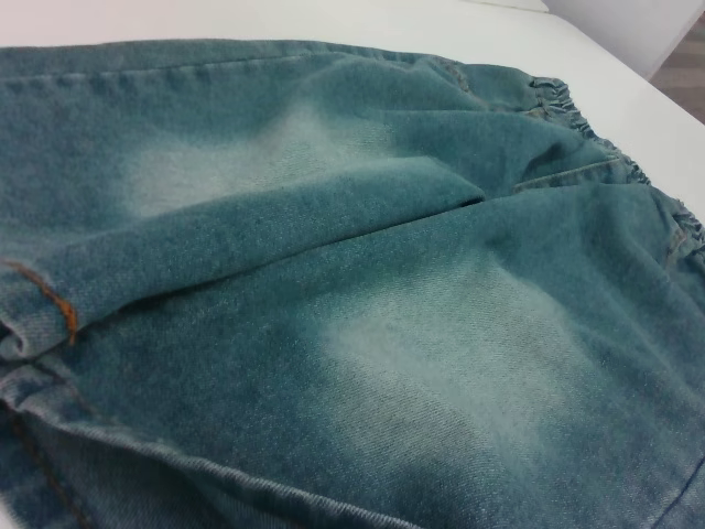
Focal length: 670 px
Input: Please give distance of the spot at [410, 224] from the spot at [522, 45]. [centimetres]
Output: 49.1
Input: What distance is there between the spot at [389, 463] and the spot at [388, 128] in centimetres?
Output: 22.0
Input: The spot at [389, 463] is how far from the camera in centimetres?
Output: 23.2
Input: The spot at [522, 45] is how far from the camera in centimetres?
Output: 70.9
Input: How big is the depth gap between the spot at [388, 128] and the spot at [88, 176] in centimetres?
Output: 11.8
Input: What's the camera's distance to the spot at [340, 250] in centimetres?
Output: 26.5
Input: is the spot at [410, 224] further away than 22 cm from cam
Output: Yes
